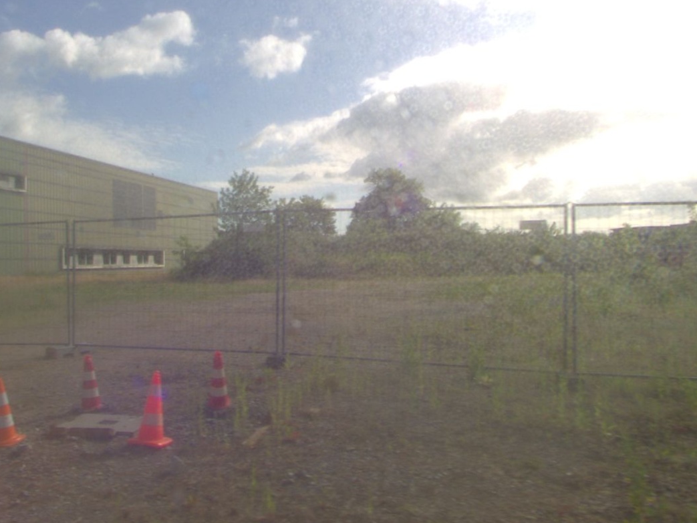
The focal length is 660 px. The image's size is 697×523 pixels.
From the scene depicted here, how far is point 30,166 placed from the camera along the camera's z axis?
47.6 metres

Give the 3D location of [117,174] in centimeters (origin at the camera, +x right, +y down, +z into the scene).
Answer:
(-2182, -787, 6000)

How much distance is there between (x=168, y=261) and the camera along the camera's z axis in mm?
70189

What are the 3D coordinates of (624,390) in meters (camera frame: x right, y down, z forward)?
(2.82, 1.28, 7.16)

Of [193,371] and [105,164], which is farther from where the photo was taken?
[105,164]

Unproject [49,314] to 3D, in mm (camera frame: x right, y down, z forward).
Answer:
(-7250, 1229, 15184)

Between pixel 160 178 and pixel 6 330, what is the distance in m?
58.3

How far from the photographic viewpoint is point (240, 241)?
161ft

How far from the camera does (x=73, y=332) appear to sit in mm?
12317

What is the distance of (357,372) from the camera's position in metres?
7.79

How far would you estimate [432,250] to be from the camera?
6218 centimetres

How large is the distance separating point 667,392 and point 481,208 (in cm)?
267

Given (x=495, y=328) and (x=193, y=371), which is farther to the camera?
(x=495, y=328)

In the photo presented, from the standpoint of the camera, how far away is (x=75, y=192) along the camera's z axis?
53281 mm

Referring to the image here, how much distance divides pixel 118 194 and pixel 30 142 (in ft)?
44.0

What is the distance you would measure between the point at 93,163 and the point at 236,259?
17915mm

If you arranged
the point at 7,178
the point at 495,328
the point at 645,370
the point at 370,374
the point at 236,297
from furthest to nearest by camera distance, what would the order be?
1. the point at 7,178
2. the point at 236,297
3. the point at 495,328
4. the point at 645,370
5. the point at 370,374

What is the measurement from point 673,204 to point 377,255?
45062mm

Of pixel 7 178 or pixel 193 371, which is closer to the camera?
pixel 193 371

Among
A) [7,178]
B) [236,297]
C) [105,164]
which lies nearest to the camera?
[236,297]

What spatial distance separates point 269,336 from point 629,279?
23947 mm

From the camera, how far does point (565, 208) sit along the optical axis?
7674 millimetres

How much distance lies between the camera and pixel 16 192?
4605 centimetres
